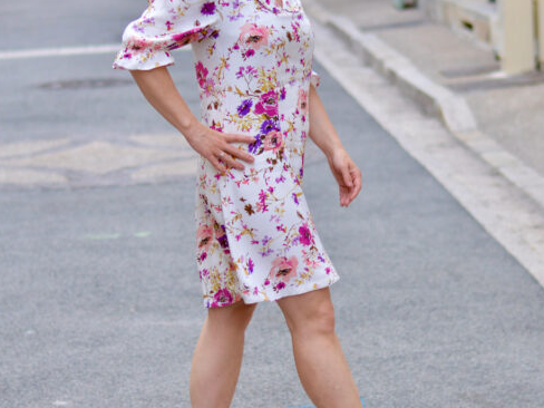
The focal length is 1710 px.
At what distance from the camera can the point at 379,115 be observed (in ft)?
38.4

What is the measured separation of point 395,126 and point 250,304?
692cm

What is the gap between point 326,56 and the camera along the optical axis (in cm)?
1539

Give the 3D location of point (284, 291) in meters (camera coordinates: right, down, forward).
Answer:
(0.03, 0.21, 4.20)

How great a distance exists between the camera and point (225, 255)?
4270 mm

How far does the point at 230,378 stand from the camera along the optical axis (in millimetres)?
4426

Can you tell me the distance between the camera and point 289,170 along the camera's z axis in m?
4.22

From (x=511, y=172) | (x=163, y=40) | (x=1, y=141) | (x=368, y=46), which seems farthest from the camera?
(x=368, y=46)

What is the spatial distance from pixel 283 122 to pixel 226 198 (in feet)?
0.77

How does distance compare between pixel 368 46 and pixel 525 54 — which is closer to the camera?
pixel 525 54

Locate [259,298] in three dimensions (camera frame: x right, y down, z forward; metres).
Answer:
(-0.03, 0.23, 4.16)

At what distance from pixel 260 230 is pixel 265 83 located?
0.36 m

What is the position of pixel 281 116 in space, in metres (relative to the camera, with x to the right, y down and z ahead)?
(0.02, -0.22, 4.20)

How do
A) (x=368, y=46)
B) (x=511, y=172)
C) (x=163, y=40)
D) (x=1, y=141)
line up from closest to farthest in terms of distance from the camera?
(x=163, y=40) → (x=511, y=172) → (x=1, y=141) → (x=368, y=46)

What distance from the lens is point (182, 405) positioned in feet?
17.4

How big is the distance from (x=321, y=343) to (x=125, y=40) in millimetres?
892

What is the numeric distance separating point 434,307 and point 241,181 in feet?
8.12

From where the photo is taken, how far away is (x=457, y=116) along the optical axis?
11072 millimetres

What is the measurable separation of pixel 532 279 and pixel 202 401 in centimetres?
283

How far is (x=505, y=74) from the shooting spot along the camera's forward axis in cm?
1273

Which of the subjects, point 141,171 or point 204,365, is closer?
point 204,365

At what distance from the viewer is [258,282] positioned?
4.20 meters

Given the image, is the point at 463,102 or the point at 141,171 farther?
the point at 463,102
